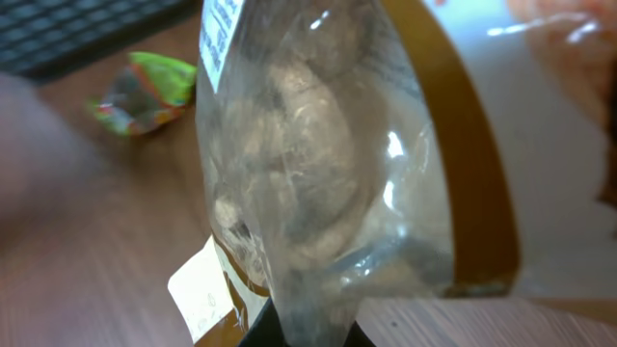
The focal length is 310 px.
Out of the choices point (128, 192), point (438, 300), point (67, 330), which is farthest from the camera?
point (128, 192)

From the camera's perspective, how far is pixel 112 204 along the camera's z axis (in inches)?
16.75

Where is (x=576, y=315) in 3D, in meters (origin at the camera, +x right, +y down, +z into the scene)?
(0.270, 0.143, 0.309)

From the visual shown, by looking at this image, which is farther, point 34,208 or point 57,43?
point 57,43

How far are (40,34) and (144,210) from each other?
0.32m

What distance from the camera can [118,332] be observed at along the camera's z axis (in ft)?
1.16

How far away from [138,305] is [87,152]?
0.25 meters

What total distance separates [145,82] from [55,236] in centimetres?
24.1

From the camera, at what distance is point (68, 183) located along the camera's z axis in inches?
17.66

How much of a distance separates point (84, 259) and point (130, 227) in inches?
2.65

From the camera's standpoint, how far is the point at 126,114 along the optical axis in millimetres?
407

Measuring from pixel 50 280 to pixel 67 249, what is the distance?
0.132 feet

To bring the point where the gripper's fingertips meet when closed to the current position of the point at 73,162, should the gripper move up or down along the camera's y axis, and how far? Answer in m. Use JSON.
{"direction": "up", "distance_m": 0.050}

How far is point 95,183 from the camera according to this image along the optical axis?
443 millimetres

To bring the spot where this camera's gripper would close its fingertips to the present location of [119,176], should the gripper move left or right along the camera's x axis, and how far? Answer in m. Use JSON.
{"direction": "left", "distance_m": 0.266}

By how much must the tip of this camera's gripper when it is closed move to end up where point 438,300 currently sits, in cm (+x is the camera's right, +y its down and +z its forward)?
(14.1, 10.1, 23.5)

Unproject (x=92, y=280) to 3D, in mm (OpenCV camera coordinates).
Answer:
(-265, 135, 383)

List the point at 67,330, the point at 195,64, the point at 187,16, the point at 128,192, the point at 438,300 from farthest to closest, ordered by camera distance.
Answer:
1. the point at 187,16
2. the point at 195,64
3. the point at 128,192
4. the point at 67,330
5. the point at 438,300

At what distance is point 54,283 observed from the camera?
388mm

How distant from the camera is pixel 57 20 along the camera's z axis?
46.2 centimetres

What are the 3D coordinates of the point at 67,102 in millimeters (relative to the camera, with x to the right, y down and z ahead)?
(-399, -117, 518)

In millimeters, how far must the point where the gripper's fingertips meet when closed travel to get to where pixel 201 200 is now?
346

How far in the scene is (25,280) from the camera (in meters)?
0.39

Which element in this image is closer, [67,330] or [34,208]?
[67,330]

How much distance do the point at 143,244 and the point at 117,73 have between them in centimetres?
31.6

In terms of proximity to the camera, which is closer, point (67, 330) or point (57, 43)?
point (67, 330)

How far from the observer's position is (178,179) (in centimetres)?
43.0
